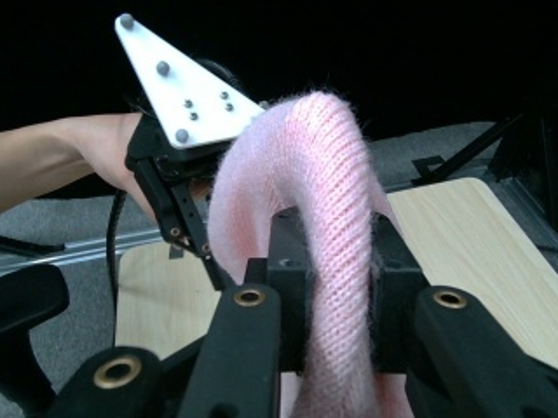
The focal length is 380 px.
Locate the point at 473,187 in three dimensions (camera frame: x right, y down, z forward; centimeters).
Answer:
(32.8, -3.7, 62.8)

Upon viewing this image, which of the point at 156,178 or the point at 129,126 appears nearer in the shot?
the point at 156,178

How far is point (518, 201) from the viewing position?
1446 millimetres

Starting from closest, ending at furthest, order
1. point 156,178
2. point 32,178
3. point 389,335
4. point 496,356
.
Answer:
point 496,356, point 389,335, point 156,178, point 32,178

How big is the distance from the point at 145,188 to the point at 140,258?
0.364 m

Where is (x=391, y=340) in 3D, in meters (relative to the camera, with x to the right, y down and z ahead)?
(0.024, 0.028, 0.079)

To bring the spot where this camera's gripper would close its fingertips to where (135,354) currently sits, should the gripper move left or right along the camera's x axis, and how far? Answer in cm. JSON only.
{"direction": "left", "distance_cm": 3.4}

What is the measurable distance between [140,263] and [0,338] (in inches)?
7.21

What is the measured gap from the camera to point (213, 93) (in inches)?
7.94

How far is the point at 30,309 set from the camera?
1.580 ft

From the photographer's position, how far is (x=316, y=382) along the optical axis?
0.258 ft

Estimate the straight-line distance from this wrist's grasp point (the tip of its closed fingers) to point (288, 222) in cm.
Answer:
1.7

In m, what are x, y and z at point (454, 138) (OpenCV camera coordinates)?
(0.783, -0.316, 1.667)

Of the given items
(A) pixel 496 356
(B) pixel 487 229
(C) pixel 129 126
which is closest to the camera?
(A) pixel 496 356

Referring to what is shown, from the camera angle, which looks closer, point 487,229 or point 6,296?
point 6,296

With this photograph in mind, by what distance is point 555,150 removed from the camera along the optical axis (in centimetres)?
132.5

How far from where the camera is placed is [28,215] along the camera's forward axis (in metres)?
1.547

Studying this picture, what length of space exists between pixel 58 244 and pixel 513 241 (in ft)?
4.788

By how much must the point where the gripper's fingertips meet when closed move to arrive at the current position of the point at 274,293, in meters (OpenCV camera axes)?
(-0.013, 0.009, -0.041)

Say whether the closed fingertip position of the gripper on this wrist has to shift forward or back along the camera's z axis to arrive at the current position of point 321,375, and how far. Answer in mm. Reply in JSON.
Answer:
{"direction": "back", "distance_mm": 34}

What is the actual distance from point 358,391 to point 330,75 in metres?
1.139

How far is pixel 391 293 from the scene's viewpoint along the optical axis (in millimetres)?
76

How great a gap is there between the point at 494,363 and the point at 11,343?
0.622 metres

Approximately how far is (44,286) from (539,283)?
668mm

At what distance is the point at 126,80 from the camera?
93.1cm

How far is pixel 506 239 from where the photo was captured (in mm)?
556
